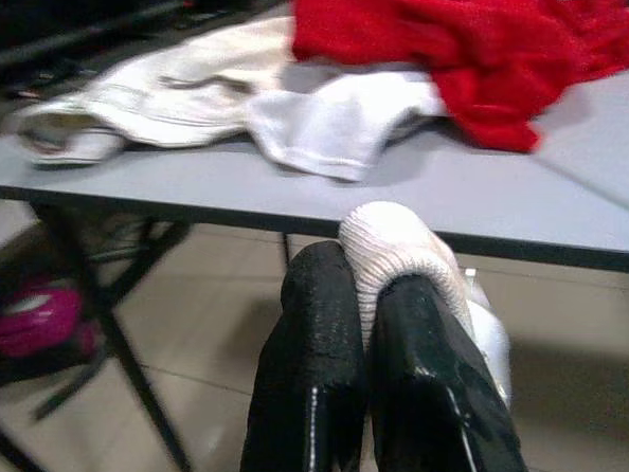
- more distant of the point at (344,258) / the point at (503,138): The point at (503,138)
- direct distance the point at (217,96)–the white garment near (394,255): 40.7 cm
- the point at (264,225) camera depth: 30.4 cm
